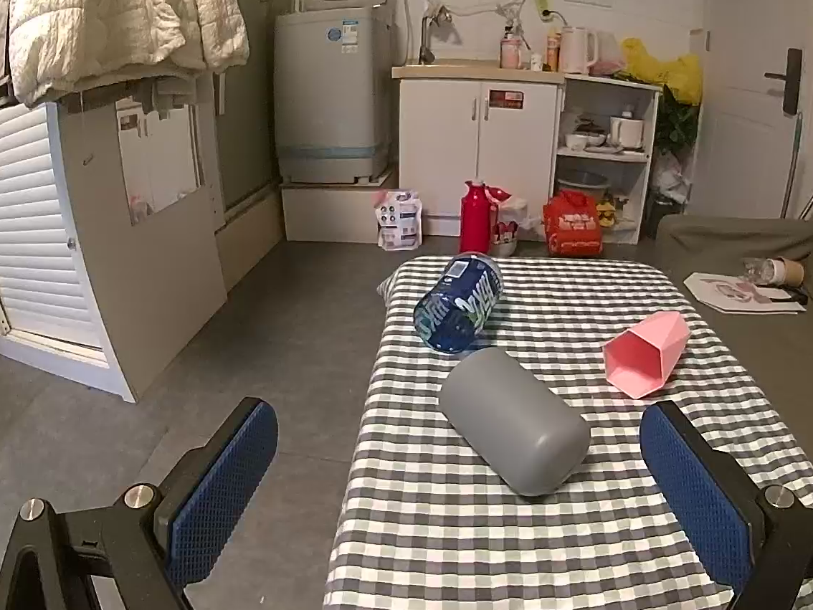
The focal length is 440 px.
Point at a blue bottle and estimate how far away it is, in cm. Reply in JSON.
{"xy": [452, 315], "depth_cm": 42.3}
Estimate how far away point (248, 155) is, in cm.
168.7
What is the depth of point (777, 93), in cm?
127.7
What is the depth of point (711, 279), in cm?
105.9
